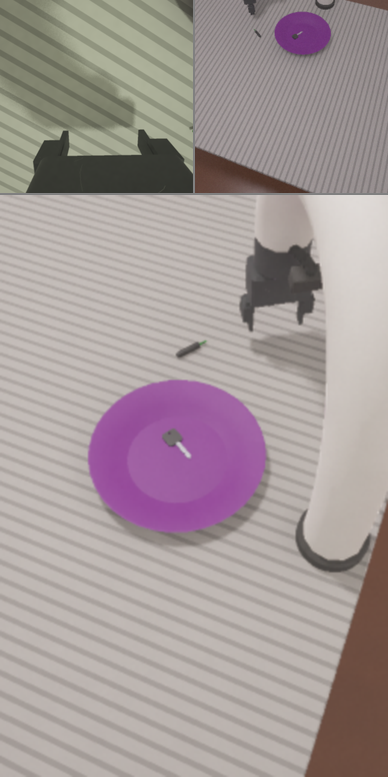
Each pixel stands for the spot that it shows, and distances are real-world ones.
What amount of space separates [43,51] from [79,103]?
0.227ft

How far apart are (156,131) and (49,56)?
14.8cm

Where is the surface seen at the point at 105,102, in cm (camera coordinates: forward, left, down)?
(18.6, -1.0, 0.6)

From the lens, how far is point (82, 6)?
0.161 metres

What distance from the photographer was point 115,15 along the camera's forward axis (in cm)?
16.3

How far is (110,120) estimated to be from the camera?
0.629 ft

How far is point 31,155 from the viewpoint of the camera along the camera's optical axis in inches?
8.04

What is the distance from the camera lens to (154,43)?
17.0 cm

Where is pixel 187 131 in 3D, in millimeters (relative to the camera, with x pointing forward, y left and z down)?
(194, -106, 40)

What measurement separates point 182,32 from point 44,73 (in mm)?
150

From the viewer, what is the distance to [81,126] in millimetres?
194

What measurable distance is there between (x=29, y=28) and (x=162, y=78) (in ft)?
0.496

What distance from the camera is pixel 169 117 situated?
190 mm

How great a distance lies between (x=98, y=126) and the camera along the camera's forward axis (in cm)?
19.4

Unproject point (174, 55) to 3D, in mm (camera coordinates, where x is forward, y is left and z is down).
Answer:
(173, -82, -43)

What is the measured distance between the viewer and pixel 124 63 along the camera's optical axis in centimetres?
17.5

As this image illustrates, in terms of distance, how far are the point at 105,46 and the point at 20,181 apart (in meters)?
0.200
